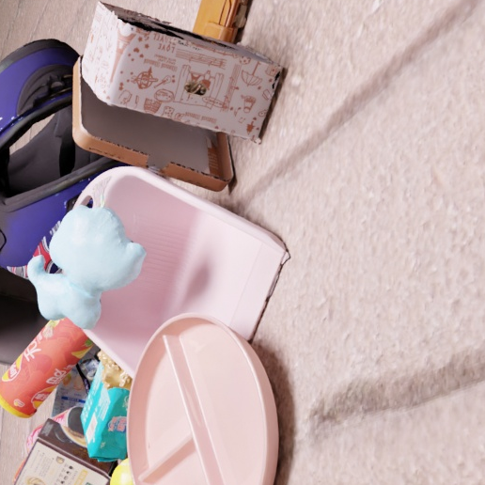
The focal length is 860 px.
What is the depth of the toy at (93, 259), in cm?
92.9
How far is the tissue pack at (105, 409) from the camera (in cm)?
107.4
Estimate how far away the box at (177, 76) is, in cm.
89.4
